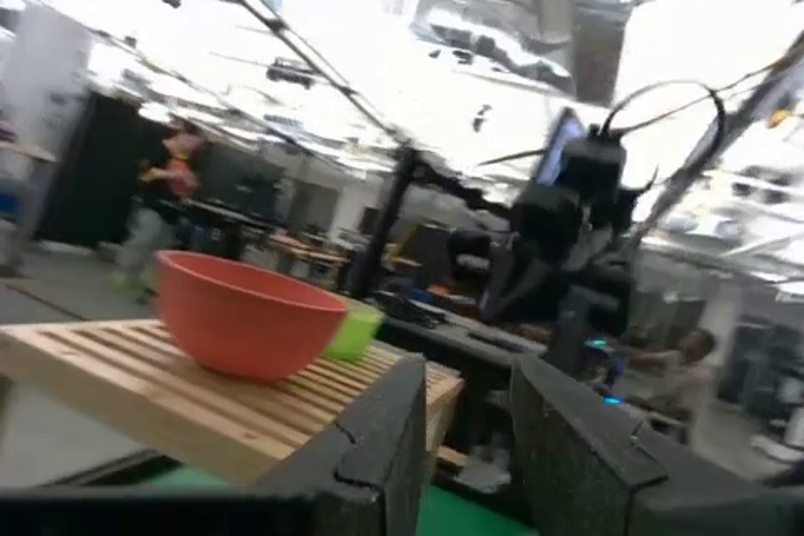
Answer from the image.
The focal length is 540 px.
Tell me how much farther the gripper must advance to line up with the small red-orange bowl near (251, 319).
~9.2 in
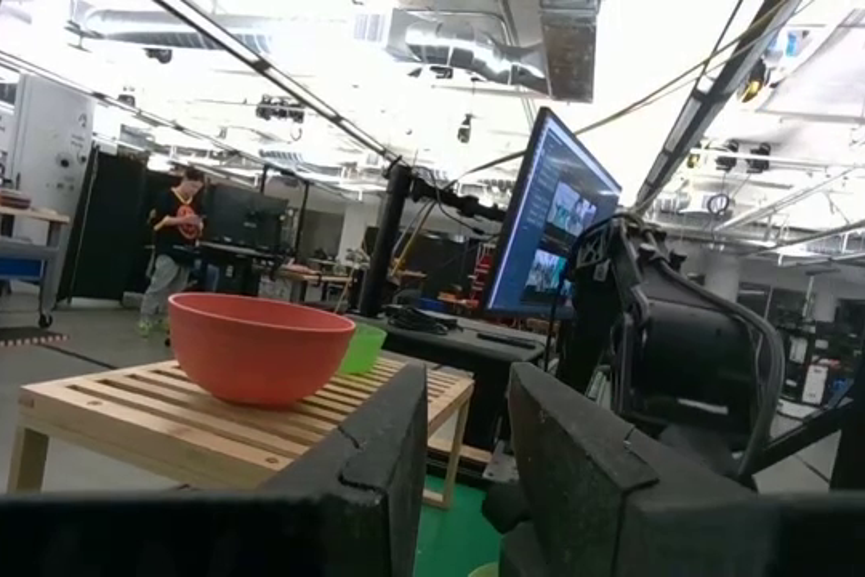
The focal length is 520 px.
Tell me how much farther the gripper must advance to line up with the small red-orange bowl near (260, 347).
~9.0 in
